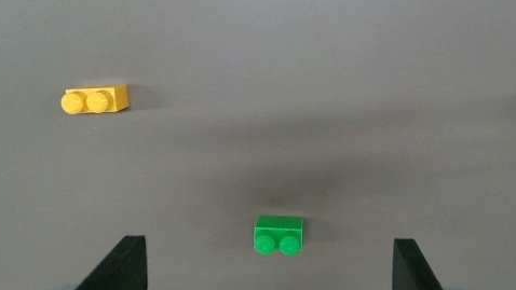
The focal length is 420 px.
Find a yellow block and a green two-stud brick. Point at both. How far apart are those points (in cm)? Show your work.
Yellow block: pixel (86, 99), depth ≈ 51.1 cm
Green two-stud brick: pixel (276, 232), depth ≈ 53.6 cm
Gap in the image plane ≈ 28.8 cm
Depth gap = 53.6 - 51.1 = 2.5 cm
Total distance = sqrt(gap in the image plane^2 + depth gap^2) = sqrt(28.8^2 + 2.5^2) = 28.9 cm
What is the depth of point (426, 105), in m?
0.551
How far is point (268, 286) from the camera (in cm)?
59.4
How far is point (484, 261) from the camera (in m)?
0.582
